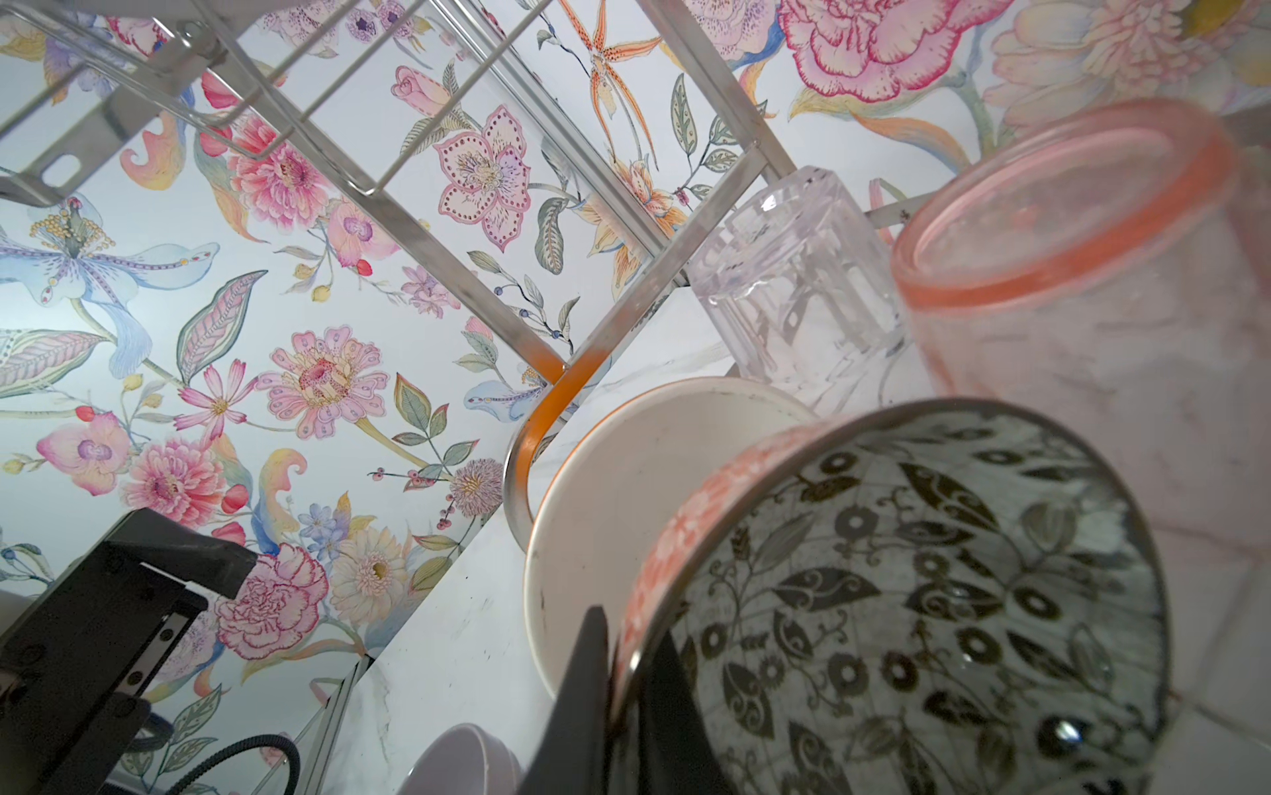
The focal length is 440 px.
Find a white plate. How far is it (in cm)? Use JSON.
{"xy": [672, 434], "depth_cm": 13.8}
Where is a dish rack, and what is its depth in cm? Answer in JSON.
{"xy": [200, 48], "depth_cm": 15.8}
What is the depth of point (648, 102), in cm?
49.3
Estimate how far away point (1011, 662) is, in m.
0.113
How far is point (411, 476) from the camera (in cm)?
66.4
